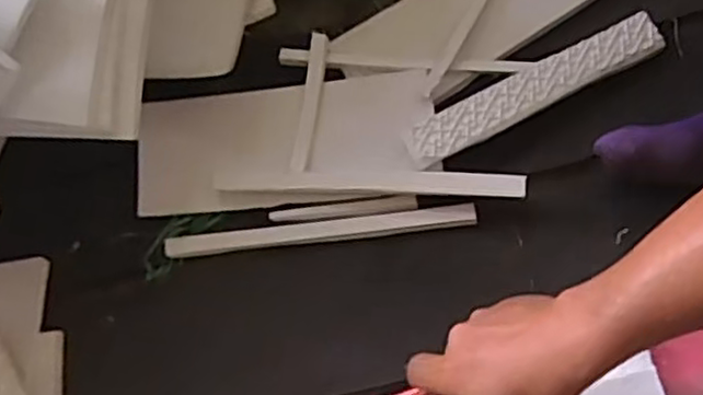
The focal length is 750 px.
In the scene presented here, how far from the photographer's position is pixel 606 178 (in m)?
0.642

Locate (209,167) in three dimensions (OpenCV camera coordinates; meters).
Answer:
(-0.127, -0.029, 0.701)

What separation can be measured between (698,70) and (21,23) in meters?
0.613

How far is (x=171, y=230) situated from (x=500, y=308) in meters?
0.330

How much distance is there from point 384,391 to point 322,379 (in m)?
0.055

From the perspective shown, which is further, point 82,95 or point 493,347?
point 82,95

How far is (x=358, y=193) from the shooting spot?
68.7 cm

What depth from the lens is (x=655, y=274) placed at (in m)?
0.418

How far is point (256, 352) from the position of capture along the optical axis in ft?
2.223

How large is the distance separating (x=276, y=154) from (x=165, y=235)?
124mm

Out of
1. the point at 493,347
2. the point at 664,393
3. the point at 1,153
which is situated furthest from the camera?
the point at 1,153

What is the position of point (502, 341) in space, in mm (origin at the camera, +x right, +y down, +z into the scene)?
(100, 94, 494)

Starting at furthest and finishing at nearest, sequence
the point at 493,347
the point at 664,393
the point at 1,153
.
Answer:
the point at 1,153, the point at 664,393, the point at 493,347

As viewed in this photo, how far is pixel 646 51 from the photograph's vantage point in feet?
2.249

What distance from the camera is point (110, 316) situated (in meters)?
0.698

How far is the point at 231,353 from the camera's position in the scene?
0.679 meters

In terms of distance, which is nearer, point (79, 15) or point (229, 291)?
point (79, 15)

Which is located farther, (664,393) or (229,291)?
(229,291)

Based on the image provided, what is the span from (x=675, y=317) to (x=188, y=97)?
0.489 metres

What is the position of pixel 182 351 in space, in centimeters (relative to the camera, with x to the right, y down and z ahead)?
(-14.5, 13.3, 68.3)

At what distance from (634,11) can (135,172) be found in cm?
50.1

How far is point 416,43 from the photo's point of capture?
2.372ft

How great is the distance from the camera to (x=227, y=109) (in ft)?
2.367
